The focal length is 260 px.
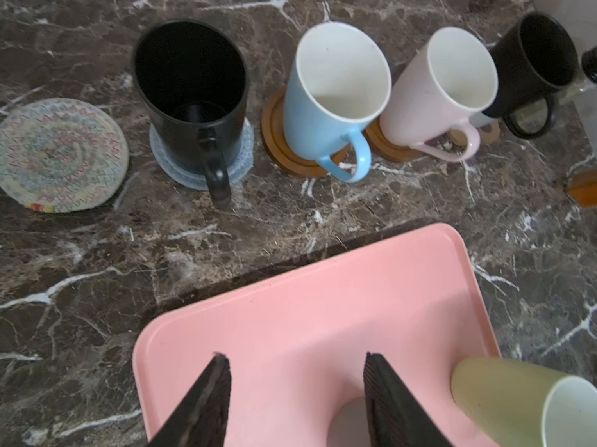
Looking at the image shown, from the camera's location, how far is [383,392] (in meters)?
0.076

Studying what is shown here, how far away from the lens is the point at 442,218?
1.150 feet

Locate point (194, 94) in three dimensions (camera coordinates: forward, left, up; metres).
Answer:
(0.267, 0.105, 0.123)

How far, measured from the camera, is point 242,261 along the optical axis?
276mm

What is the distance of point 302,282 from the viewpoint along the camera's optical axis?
0.935 ft

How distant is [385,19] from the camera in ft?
1.266

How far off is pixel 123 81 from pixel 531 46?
18.48 inches

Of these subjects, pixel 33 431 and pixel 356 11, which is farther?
pixel 356 11

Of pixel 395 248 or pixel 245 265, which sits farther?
pixel 395 248

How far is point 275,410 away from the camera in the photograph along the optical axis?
25.8 cm

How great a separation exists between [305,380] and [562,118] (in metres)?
0.573

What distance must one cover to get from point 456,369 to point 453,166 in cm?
24.5

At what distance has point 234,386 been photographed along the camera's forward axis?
0.252 meters

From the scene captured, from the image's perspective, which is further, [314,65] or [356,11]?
[356,11]

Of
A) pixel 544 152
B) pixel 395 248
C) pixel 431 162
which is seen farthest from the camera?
pixel 544 152

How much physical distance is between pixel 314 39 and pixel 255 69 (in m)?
0.125

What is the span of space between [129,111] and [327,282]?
0.887ft

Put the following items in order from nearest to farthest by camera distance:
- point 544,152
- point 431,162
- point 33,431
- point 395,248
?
1. point 33,431
2. point 395,248
3. point 431,162
4. point 544,152

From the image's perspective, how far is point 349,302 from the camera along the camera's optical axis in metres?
0.295

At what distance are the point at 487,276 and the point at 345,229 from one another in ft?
0.692

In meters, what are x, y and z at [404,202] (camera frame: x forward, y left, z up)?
(0.340, -0.137, 0.025)

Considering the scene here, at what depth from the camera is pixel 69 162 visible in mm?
243

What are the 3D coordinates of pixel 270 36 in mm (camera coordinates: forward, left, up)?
(332, 35, 221)
